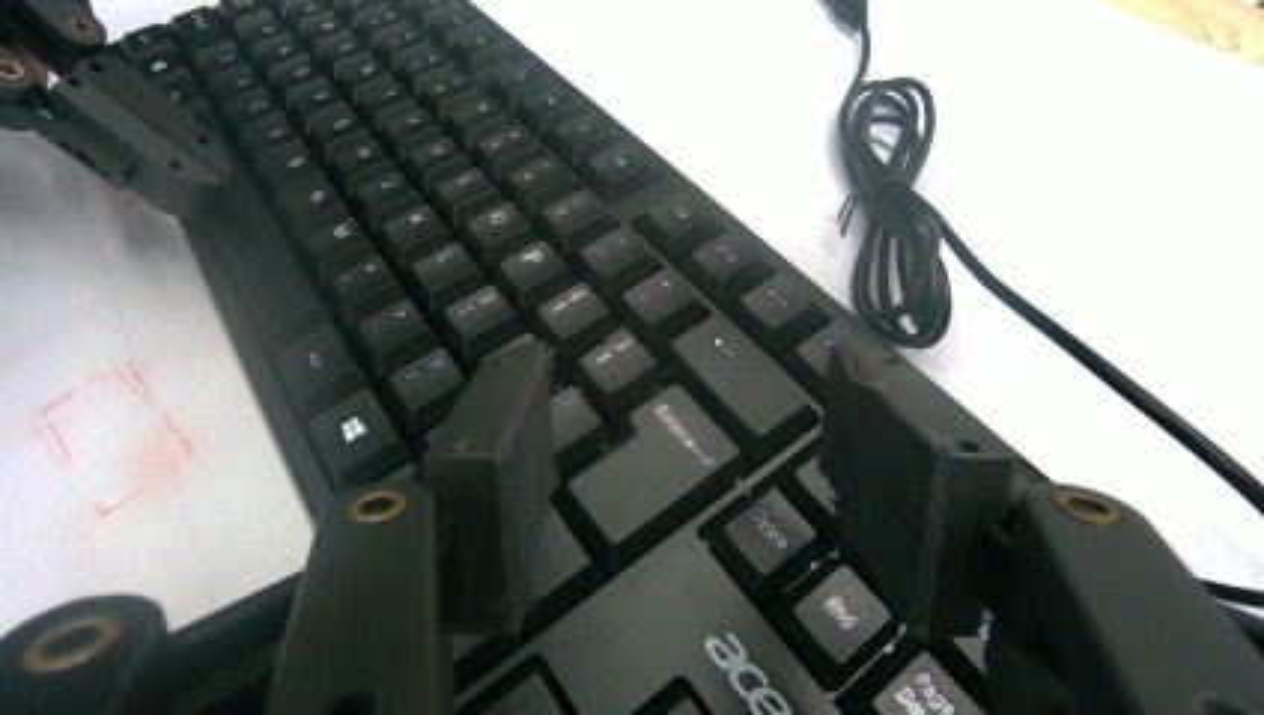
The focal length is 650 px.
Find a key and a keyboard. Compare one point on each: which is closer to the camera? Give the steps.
Key: pixel (725, 370), depth ≈ 14.7 cm
Keyboard: pixel (454, 221), depth ≈ 18.0 cm
Depths: 14.7 < 18.0
Closer to the camera: key
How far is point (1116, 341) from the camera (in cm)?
17.9
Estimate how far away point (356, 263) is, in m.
0.173
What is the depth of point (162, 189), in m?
0.176
